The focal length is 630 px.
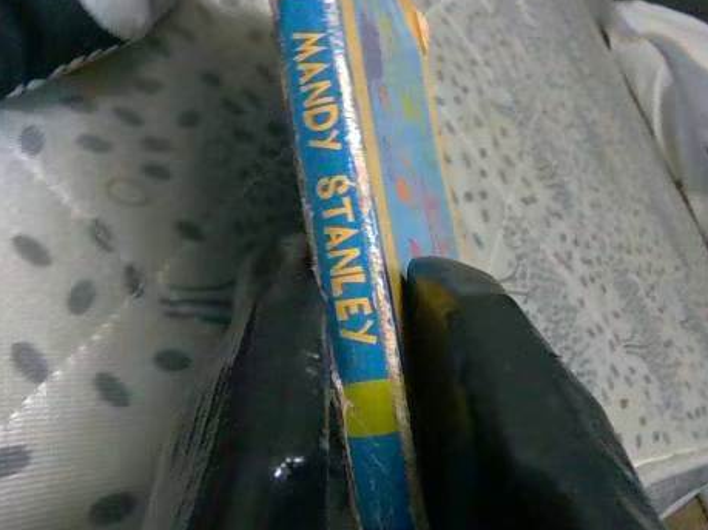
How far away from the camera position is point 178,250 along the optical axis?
0.13m

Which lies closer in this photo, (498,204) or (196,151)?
(196,151)

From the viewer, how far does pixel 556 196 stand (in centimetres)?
34.1

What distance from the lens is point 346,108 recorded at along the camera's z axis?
80mm

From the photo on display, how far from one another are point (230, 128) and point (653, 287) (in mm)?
344

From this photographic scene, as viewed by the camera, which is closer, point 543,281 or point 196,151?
point 196,151

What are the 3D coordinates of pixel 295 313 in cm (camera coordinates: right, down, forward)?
(-0.7, 0.6, 7.4)

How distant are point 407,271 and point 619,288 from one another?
30.6cm

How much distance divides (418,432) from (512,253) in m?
0.20

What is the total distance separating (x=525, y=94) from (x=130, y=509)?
0.34 m

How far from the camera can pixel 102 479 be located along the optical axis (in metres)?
0.10

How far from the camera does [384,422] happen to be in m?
0.07

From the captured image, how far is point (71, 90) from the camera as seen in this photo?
0.404 feet

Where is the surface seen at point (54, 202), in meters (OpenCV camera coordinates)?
(-0.055, -0.011, 0.112)

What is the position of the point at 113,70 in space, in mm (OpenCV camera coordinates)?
(-53, -43, 133)

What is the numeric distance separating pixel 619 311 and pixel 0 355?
12.37 inches

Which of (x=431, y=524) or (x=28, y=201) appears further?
(x=28, y=201)

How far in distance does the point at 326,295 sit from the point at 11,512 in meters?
0.06

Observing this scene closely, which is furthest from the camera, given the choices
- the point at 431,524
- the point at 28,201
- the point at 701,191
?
the point at 701,191

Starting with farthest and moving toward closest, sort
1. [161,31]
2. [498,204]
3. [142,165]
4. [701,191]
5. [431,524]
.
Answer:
[701,191], [498,204], [161,31], [142,165], [431,524]

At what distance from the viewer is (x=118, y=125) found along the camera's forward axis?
0.423 ft

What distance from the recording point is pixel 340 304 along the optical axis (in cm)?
7.7

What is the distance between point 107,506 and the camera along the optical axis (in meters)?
0.10
